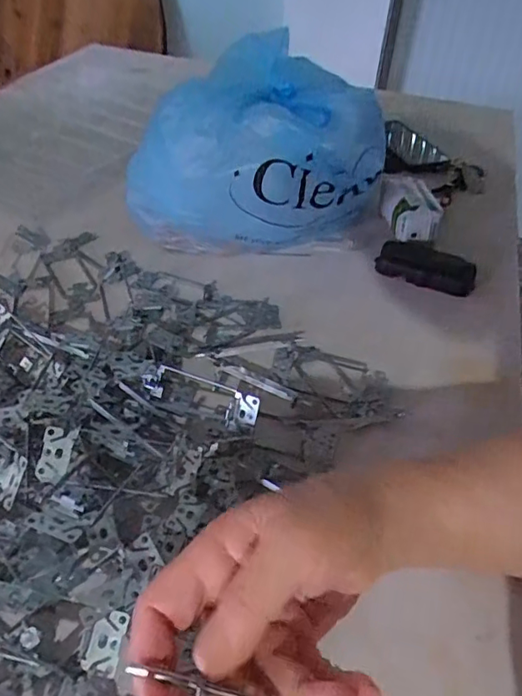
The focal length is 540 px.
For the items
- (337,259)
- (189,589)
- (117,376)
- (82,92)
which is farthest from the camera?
(82,92)

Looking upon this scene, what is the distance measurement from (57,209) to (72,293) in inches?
6.68

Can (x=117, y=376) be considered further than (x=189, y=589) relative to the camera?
Yes

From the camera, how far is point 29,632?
1.004ft

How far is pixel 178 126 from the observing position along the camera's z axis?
0.57m

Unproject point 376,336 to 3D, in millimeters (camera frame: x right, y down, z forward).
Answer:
(121, -12, 567)

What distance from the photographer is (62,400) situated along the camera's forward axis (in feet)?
1.34

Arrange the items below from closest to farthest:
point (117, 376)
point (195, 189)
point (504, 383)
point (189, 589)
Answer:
1. point (189, 589)
2. point (117, 376)
3. point (504, 383)
4. point (195, 189)

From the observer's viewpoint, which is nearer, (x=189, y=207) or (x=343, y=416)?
(x=343, y=416)

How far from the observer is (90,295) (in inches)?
22.39

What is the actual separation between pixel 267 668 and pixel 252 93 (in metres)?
0.54

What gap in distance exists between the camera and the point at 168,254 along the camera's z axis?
0.64m

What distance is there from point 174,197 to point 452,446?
1.254 feet

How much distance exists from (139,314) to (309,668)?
35.8 centimetres

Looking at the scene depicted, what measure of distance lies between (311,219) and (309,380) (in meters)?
0.21

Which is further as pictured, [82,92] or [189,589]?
[82,92]

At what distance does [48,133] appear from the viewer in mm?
777

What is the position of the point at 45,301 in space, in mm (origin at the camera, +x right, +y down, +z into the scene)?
(-220, -47, 553)

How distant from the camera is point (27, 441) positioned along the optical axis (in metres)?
0.40

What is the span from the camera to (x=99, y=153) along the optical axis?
29.17 inches

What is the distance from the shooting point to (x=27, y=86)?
92.4 cm

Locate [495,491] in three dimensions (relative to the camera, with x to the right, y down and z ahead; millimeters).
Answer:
(143, 88, 331)

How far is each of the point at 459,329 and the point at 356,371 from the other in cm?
14.3
